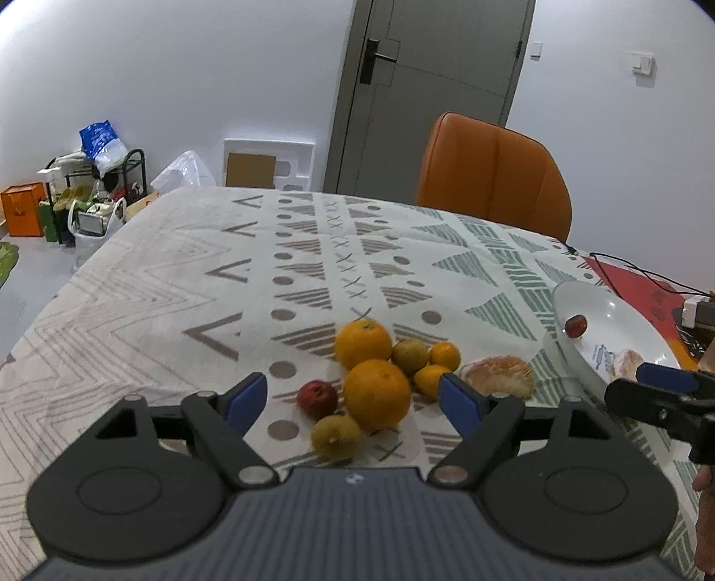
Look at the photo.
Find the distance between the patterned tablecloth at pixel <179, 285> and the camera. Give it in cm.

26.7

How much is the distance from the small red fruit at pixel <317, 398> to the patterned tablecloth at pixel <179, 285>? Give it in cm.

17.0

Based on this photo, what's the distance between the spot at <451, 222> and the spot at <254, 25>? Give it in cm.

146.0

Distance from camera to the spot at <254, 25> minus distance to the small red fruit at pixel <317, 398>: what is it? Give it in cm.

92.2

